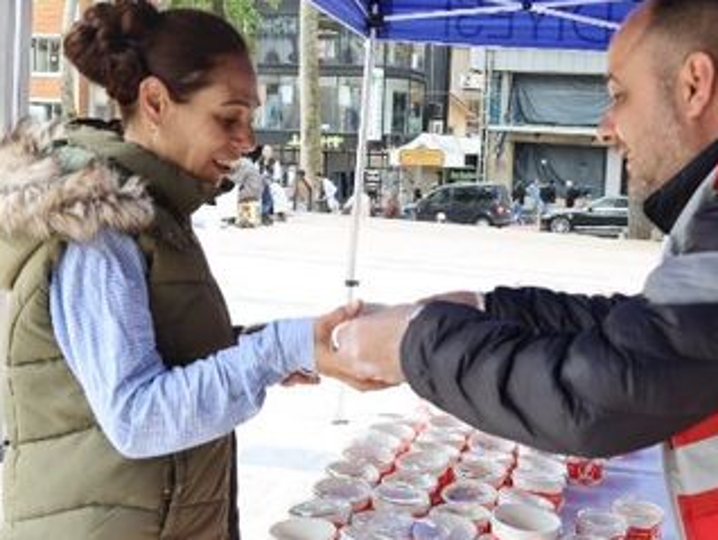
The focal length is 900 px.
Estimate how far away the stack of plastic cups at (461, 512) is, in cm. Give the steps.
Opposite edges: (431, 507), (488, 530)
Actual span ≈ 14.8 cm
Apparent span = √((488 - 431)² + (530 - 507)²) = 61 px
Depth = focal length · actual span / apparent span = 900 · 14.8 / 61 = 218.4 cm
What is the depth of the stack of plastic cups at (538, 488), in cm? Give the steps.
Opposite edges: (512, 469), (563, 493)
Actual span ≈ 15.1 cm
Apparent span = √((563 - 512)² + (493 - 469)²) = 56 px
Depth = focal length · actual span / apparent span = 900 · 15.1 / 56 = 242.7 cm
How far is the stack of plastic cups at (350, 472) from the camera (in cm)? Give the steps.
Opposite edges: (328, 464), (380, 477)
Actual span ≈ 14.1 cm
Apparent span = √((380 - 328)² + (477 - 464)²) = 54 px
Depth = focal length · actual span / apparent span = 900 · 14.1 / 54 = 235.0 cm
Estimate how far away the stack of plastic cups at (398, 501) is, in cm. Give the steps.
Opposite edges: (372, 495), (432, 506)
Actual span ≈ 14.8 cm
Apparent span = √((432 - 372)² + (506 - 495)²) = 61 px
Depth = focal length · actual span / apparent span = 900 · 14.8 / 61 = 218.4 cm
